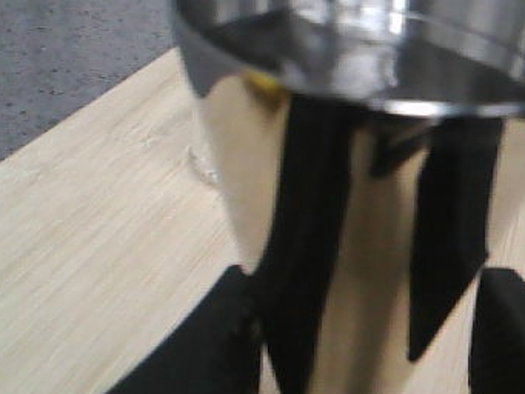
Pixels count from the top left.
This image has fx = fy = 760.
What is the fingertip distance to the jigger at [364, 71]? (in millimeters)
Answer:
About 41 mm from the jigger at [364, 71].
